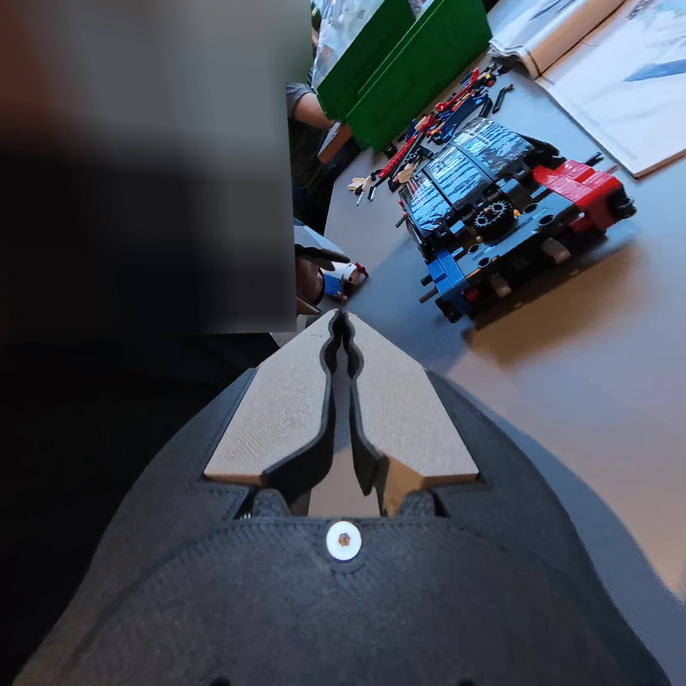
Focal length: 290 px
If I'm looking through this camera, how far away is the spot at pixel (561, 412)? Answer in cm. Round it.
14 cm
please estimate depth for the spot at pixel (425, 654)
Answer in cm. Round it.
4 cm
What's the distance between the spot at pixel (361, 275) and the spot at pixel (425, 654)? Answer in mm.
364 mm
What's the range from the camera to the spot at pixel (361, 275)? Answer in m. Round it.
0.38 m
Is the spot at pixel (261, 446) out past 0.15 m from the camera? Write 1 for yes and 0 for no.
0
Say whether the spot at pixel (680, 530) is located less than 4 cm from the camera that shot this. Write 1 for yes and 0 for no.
0
